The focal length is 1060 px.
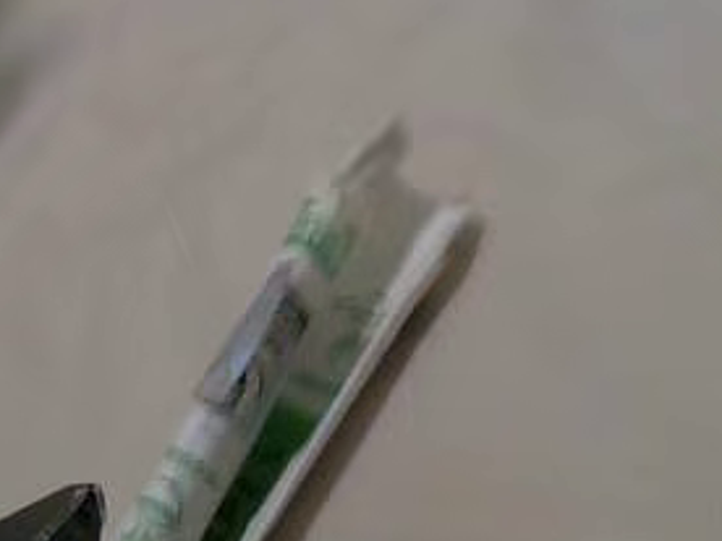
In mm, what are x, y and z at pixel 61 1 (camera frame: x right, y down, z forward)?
(-107, -95, 387)

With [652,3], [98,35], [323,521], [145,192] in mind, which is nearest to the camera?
[323,521]

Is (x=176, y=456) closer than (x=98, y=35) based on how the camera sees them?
Yes

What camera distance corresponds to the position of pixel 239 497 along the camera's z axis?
0.176 metres

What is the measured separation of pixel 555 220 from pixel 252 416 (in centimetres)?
6.3

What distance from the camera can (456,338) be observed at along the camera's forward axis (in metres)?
0.180

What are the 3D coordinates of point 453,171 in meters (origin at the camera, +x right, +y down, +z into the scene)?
(0.018, -0.019, 0.214)

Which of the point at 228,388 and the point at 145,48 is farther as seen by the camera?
the point at 145,48

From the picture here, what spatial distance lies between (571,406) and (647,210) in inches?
1.55

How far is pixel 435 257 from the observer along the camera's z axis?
0.617 ft

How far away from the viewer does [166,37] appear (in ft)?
1.081

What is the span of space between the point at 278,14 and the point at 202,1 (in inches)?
1.62

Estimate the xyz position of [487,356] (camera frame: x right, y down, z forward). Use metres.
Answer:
(0.021, 0.014, 0.174)

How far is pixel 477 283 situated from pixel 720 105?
2.00 inches

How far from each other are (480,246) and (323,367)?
0.036 metres

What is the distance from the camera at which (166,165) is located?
0.283 meters

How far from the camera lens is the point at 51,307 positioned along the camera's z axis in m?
0.270

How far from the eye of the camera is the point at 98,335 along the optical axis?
0.250m

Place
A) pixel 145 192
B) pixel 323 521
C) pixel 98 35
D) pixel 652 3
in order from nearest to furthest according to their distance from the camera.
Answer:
pixel 323 521, pixel 652 3, pixel 145 192, pixel 98 35

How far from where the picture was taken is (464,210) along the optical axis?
202 millimetres

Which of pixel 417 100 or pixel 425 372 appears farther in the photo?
pixel 417 100

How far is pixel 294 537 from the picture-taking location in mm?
169

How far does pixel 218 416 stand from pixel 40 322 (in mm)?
110
